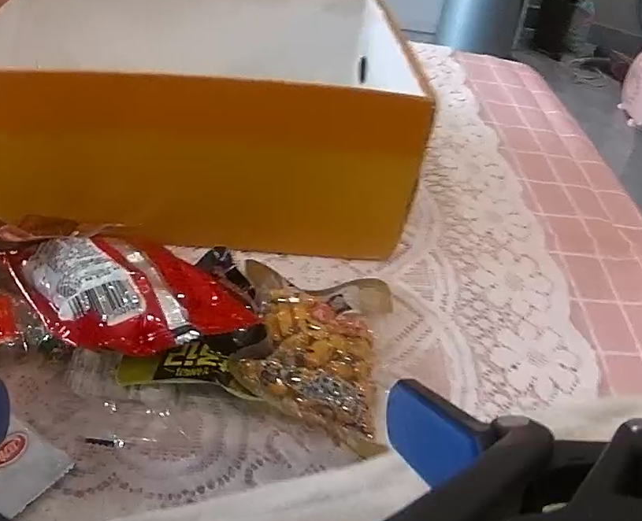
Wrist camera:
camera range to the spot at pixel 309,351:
28.2 cm.
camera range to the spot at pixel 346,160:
32.3 cm.
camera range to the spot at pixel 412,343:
33.5 cm.
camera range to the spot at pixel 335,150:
31.8 cm.
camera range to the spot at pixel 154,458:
25.4 cm.
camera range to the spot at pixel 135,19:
45.0 cm.
